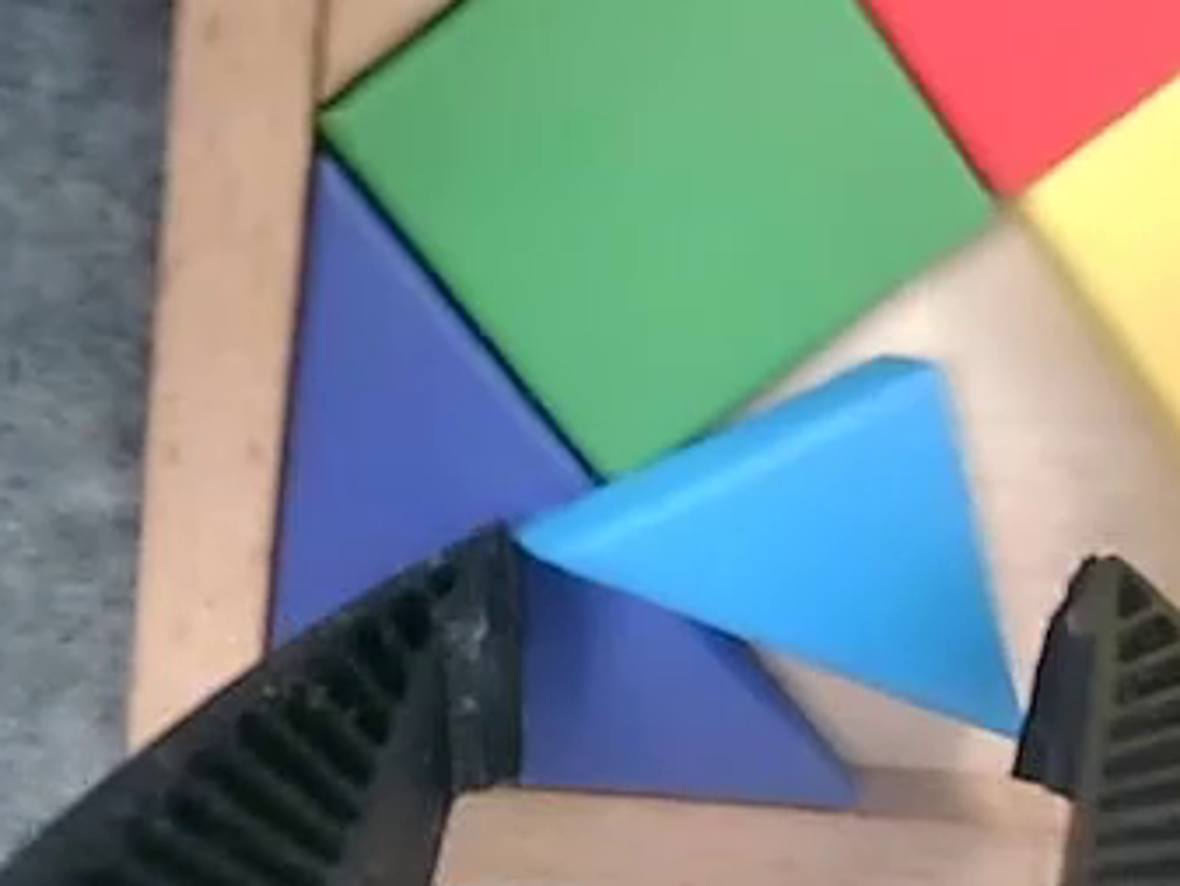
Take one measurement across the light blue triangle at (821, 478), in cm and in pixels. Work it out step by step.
True span: about 2.3 cm
Edge pixels: (760, 644), (864, 365)
Span in pixels = sqrt((864 - 760)^2 + (644 - 365)^2) = 298 px
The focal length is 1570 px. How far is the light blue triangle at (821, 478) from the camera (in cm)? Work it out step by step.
Depth = focal length * true span / span in pixels = 1570 * 2.3 / 298 = 12.1 cm
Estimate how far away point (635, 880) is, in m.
0.130
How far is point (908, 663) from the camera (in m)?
0.124
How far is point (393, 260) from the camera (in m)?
0.114
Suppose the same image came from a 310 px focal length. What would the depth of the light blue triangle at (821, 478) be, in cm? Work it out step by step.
Depth = focal length * true span / span in pixels = 310 * 2.3 / 298 = 2.4 cm
